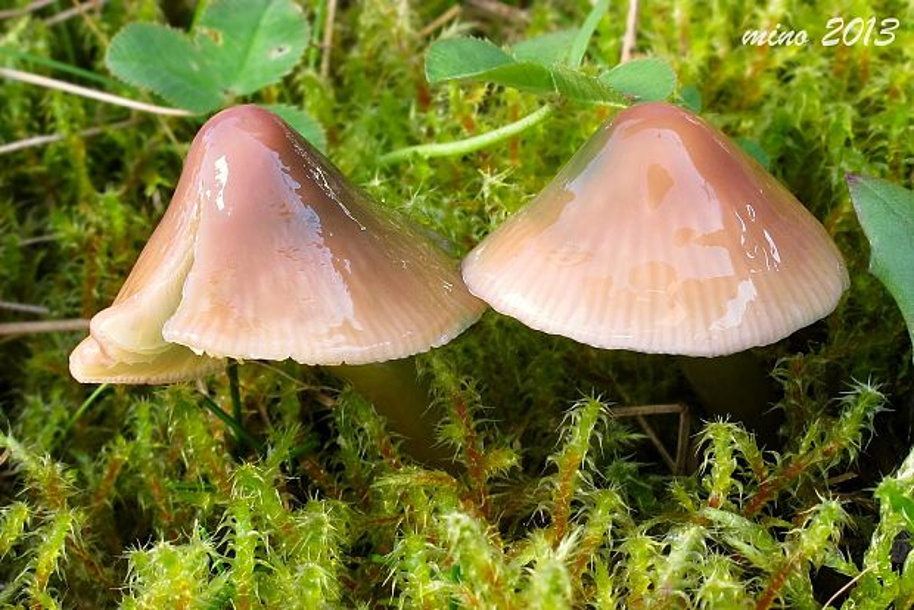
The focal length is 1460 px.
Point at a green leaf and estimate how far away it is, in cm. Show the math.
Position in the image: (164, 67)
Edge pixels: (114, 37), (221, 100)
Size in the image = √((221 − 114)² + (100 − 37)²) = 124 px
Physical size ≈ 1.2 cm
Depth = focal length × physical size ÷ size in the image = 1460 × 1.2 ÷ 124 = 14.1 cm
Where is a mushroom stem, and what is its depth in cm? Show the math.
Position in the image: (401, 405)
Edge pixels: (366, 364), (451, 466)
Size in the image = √((451 − 366)² + (466 − 364)²) = 133 px
Physical size ≈ 1.1 cm
Depth = focal length × physical size ÷ size in the image = 1460 × 1.1 ÷ 133 = 12.1 cm
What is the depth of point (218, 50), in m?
0.142
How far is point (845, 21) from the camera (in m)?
0.147
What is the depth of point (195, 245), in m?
0.110
